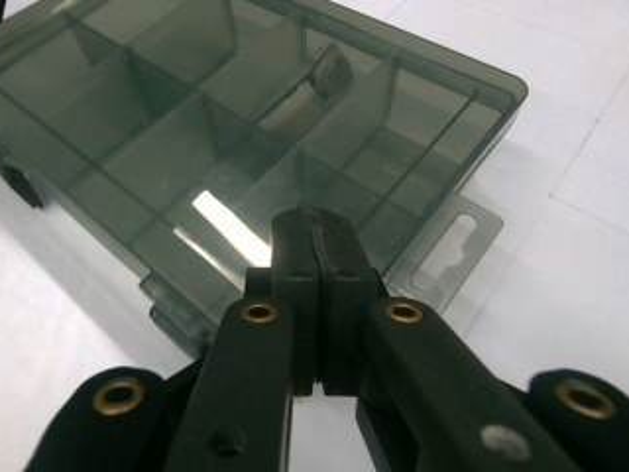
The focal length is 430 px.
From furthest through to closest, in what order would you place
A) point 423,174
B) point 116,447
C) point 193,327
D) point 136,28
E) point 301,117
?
point 136,28 > point 301,117 > point 423,174 > point 193,327 > point 116,447

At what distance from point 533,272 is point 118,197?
0.151 meters

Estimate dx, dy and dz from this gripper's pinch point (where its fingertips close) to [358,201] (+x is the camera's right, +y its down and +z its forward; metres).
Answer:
(0.016, -0.019, 0.025)

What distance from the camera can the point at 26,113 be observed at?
14.9cm

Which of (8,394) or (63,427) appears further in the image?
(8,394)

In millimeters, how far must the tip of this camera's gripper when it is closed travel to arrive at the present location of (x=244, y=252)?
22

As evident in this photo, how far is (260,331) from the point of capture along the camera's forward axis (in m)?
0.064

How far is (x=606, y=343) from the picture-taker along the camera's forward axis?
0.156 m

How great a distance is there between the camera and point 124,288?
0.164 metres

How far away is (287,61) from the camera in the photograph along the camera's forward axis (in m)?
0.192

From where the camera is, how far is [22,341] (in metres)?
0.152

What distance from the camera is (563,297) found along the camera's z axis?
16.4cm

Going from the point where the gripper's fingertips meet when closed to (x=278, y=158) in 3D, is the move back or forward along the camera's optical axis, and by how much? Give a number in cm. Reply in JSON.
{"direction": "forward", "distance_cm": 4.0}

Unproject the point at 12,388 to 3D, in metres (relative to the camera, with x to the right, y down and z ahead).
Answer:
(-0.110, 0.056, 0.144)

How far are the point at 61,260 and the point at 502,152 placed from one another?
0.197m

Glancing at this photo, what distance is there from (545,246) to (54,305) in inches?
7.66

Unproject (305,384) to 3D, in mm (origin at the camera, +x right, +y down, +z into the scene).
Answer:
(-2, 27, 78)

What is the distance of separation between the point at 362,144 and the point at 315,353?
0.131 metres

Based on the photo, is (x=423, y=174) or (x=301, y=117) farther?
(x=301, y=117)

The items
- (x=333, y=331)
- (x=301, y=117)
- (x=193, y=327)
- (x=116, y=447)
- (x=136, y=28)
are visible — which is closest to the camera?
(x=116, y=447)

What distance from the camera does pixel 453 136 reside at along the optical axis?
0.476ft

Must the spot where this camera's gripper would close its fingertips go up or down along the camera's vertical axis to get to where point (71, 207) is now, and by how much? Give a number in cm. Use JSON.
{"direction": "up", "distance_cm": 1.8}

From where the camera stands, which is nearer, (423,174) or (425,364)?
(425,364)

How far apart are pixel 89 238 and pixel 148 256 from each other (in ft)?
0.235

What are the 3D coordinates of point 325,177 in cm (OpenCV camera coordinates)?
(0.3, -1.9, 13.8)

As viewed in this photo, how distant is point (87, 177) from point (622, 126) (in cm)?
22.6

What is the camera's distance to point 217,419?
0.049 meters
